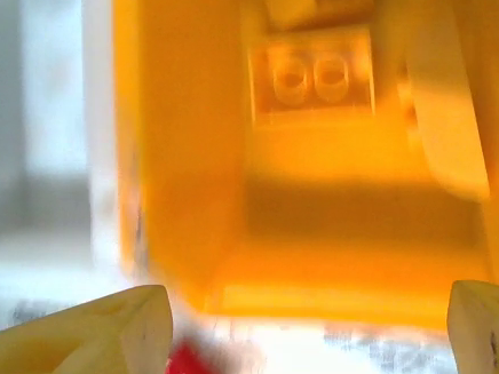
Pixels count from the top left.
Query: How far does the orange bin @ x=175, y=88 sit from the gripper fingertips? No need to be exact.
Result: 8 cm.
